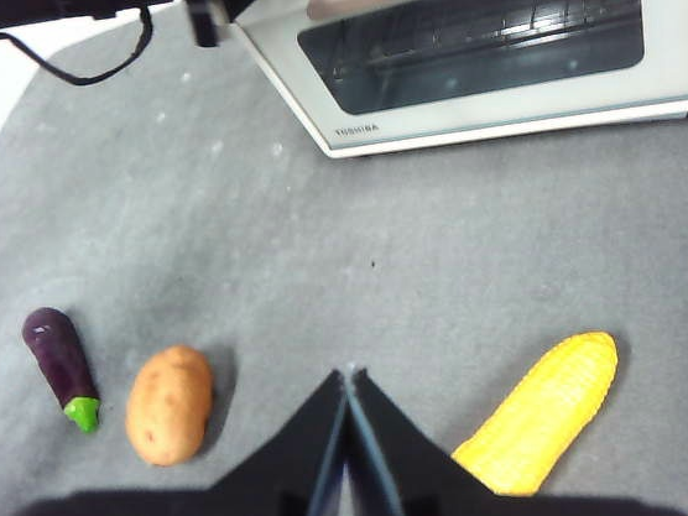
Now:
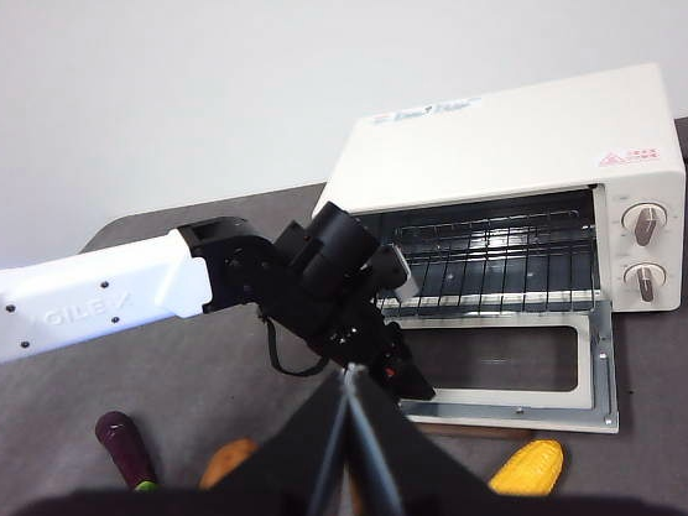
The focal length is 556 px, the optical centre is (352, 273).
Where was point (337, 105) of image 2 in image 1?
out of view
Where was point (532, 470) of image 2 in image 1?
[568, 388]
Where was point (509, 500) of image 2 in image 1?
on the gripper
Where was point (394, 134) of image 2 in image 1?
out of view
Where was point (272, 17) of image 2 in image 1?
out of view
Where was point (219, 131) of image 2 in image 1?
out of view
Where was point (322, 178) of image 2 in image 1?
out of view
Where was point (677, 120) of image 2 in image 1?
out of view
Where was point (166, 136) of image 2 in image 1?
out of view
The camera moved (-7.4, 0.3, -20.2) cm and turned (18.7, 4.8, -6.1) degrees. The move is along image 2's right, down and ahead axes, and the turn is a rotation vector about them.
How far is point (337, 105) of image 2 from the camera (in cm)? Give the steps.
Match in image 1: out of view, so can't triangulate
Depth: about 97.9 cm
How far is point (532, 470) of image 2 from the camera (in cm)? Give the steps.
Match in image 1: (568, 388)
Lens distortion: small
Corrected for the turn = (568, 388) rotated by (-18.7, -4.8, 6.1) degrees = (517, 616)
Parallax in y = 616 - 470 = 146 px
Pixels from centre = 616 - 273 = 343 px
Depth = (focal length * move down - pixels from centre * move ahead) / parallax = (556 * 0.3 - 343 * (-20.2)) / 146 = (166.8 - (-6928.6)) / 146 = 7095.4 / 146 = 48.6 cm
